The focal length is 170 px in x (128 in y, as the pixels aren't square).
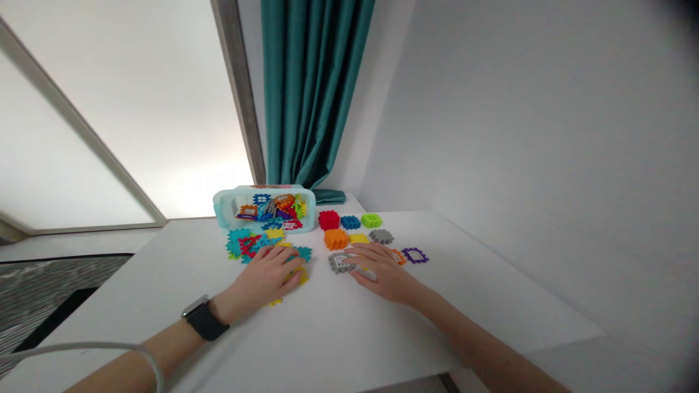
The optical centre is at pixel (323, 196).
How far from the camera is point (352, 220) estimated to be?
53.5 centimetres

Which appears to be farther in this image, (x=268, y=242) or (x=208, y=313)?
(x=268, y=242)

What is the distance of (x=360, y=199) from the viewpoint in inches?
48.00

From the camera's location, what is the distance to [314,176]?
3.691ft

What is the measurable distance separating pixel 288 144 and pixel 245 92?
13.40 inches

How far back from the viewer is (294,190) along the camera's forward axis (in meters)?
0.456

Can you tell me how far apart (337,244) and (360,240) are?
0.246ft

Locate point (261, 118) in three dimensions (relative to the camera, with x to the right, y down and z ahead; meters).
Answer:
(-0.308, -0.515, 0.850)

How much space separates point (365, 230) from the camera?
520mm

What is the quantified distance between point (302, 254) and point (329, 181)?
0.956 metres

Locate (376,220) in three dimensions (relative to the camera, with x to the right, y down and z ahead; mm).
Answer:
(166, 101, 526)

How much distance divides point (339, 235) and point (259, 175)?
0.850 meters

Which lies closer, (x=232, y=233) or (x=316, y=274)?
(x=316, y=274)

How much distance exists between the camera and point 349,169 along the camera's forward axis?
46.28 inches

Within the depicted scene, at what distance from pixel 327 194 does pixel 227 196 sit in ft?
2.654

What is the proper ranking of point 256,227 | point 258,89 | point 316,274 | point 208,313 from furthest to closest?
point 258,89 → point 256,227 → point 316,274 → point 208,313

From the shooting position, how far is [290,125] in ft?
2.498

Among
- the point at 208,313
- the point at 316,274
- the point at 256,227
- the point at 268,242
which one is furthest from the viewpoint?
the point at 256,227

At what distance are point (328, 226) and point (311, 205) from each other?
10.8 cm

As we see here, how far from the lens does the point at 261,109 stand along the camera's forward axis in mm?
824

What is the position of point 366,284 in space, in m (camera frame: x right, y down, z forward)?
(0.078, 0.213, 0.308)

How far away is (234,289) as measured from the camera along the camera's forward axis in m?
0.270
